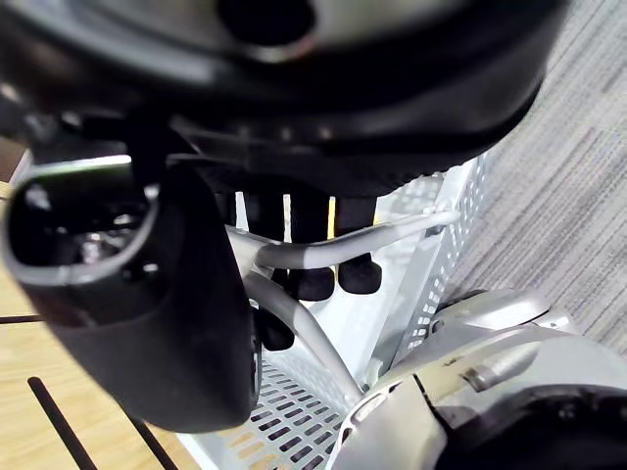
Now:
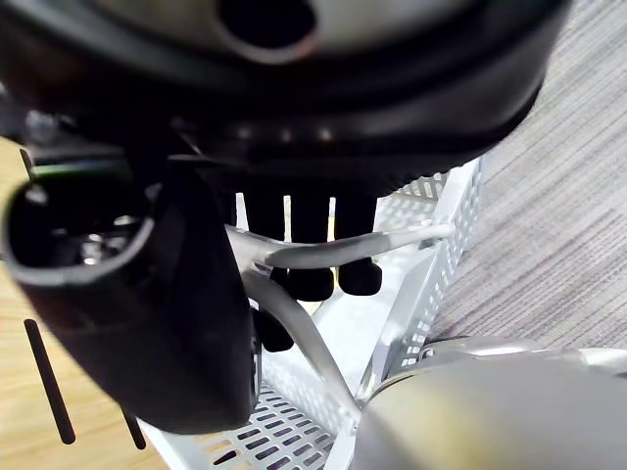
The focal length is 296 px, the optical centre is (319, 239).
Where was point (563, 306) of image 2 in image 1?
[567, 239]
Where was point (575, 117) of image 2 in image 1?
hidden
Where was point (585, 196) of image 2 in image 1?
[561, 125]
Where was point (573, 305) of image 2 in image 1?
[576, 235]
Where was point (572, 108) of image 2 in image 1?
hidden
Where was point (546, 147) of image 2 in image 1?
hidden
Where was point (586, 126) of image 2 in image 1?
hidden
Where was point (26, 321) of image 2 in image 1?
[31, 380]
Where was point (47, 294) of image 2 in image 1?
on the gripper
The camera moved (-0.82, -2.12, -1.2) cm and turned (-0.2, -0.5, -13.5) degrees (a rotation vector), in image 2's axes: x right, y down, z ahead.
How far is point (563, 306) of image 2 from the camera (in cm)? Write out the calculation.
Same point in image 1: (567, 239)
Lens distortion: small
Corrected for the turn = (567, 239) rotated by (0.2, 0.5, 13.5) degrees = (565, 297)
Shift in y = 297 − 306 = -9 px, too small to triangulate
Estimated depth ≈ 54.0 cm
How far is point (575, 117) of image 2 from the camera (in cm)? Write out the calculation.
Same point in image 1: hidden, so can't triangulate
Estimated depth ≈ 58.5 cm
